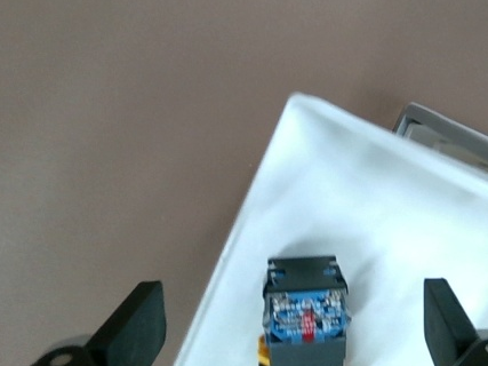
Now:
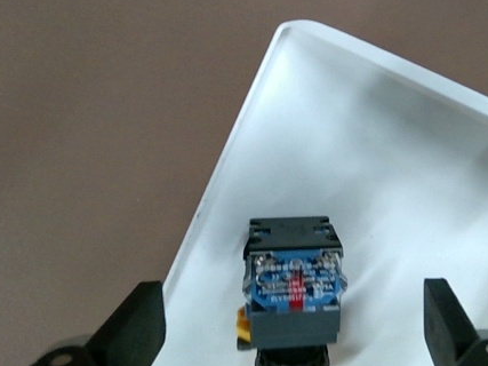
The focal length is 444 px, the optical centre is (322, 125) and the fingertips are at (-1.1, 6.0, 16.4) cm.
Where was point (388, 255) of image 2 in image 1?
[386, 285]
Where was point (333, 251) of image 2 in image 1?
[338, 291]
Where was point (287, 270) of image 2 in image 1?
[300, 308]
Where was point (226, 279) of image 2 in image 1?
[248, 309]
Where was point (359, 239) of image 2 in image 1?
[363, 273]
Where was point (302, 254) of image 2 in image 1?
[312, 294]
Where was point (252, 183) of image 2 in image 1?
[266, 227]
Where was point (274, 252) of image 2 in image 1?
[289, 293]
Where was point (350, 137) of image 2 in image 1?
[349, 189]
